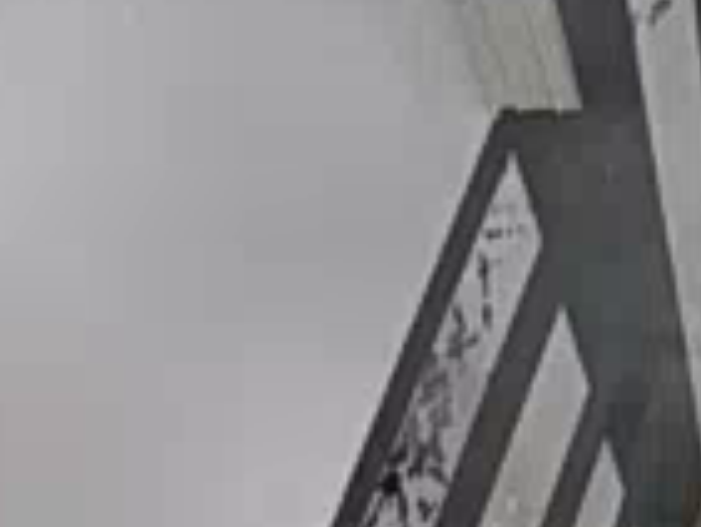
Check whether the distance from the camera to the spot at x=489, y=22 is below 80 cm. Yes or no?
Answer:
Yes.
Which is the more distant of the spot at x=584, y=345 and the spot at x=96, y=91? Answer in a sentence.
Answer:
Of the spot at x=584, y=345 and the spot at x=96, y=91, the more remote from the camera is the spot at x=584, y=345.
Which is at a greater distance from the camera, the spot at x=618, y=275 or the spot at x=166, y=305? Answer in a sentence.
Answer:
From the camera's viewpoint, the farther of the spot at x=618, y=275 and the spot at x=166, y=305 is the spot at x=618, y=275.
